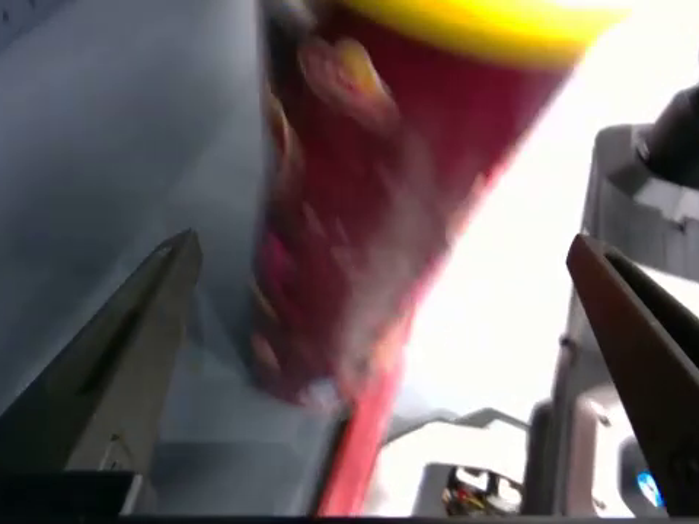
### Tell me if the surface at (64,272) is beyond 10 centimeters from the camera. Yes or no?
Yes.

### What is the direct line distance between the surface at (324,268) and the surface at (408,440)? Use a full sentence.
The real-world distance between the surface at (324,268) and the surface at (408,440) is approximately 92.7 centimeters.

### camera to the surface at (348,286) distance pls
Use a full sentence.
Looking through the camera, the surface at (348,286) is about 13.0 centimeters away.

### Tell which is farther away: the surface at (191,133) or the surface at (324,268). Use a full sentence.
In this photo, of the surface at (191,133) and the surface at (324,268), the more distant one is the surface at (191,133).

